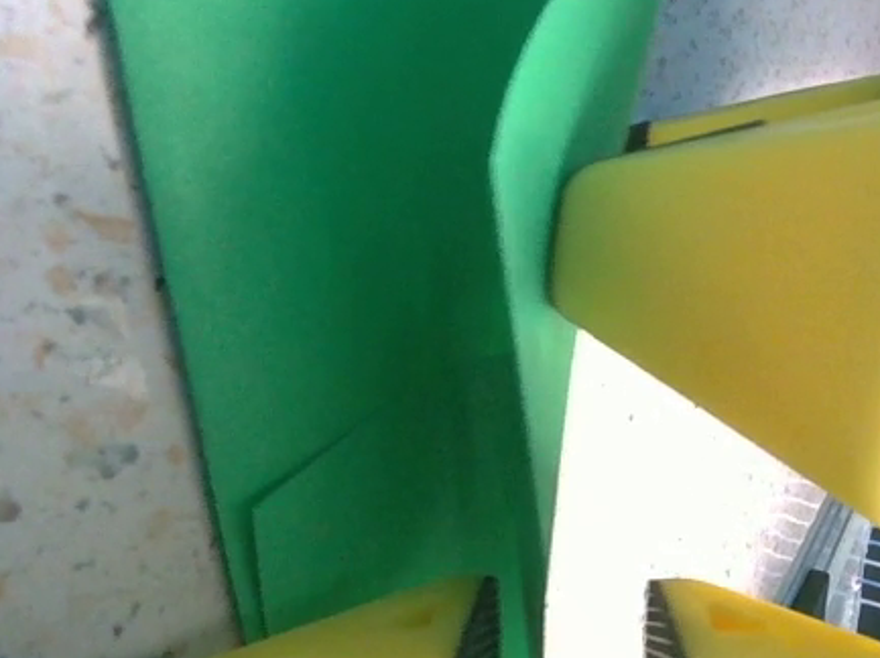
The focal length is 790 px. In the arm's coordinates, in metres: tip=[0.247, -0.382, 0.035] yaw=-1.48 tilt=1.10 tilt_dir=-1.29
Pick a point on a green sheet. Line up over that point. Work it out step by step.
Green sheet: pixel (379, 37)
Going straight down, the gripper lands at: (441, 572)
Offset right in the image ≈ -0.004 m
Offset up in the image ≈ 0.065 m
Image right, in the arm's axes = (cos(yaw), sin(yaw)) = (cos(-1.48), sin(-1.48)) = (0.091, -0.996)
Image up, in the arm's axes = (-sin(yaw), cos(yaw)) = (0.996, 0.091)
Move = offset right * image right + offset up * image up = -0.004 * (0.091, -0.996) + 0.065 * (0.996, 0.091) = (0.064, 0.010) m
Goal = tip + move = (0.247, -0.382) + (0.064, 0.010) = (0.311, -0.372) m
Length of the move = sqrt(0.064^2 + 0.010^2) = 0.065 m
Lined up to begin with (within 0.02 m)? 0.065 >= 0.02, so no
